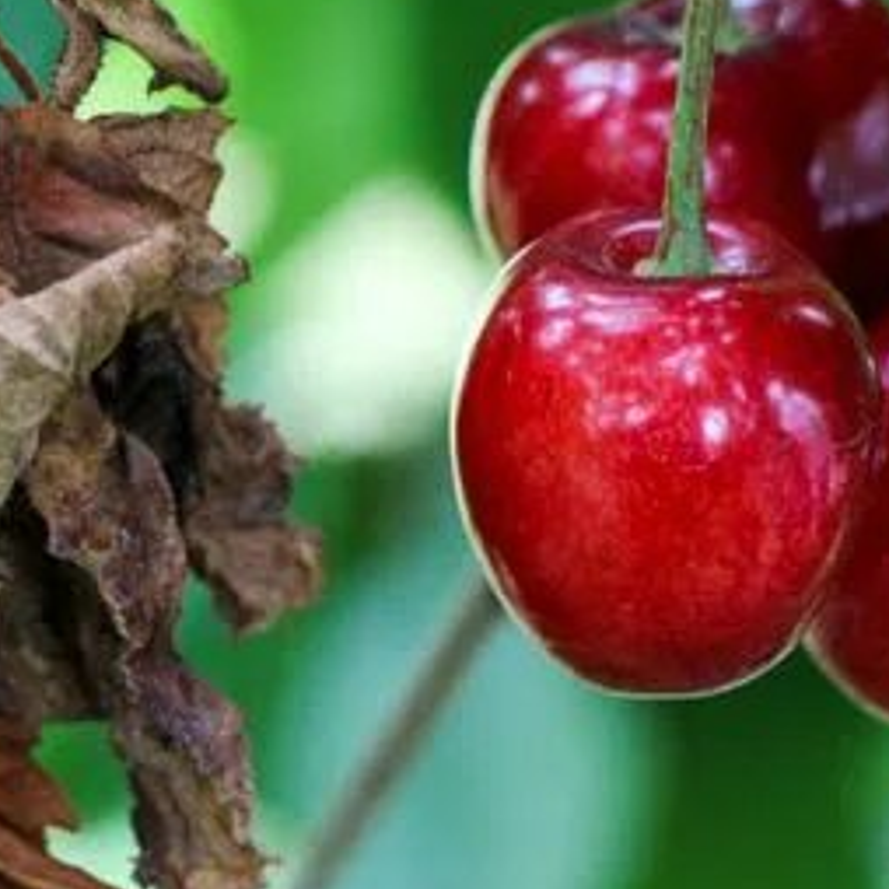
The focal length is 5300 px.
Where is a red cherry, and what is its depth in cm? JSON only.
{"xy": [663, 449], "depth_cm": 24.8}
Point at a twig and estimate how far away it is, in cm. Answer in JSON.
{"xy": [372, 785], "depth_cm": 33.4}
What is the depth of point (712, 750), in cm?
41.0
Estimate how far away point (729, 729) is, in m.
0.409
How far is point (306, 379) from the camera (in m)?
0.448
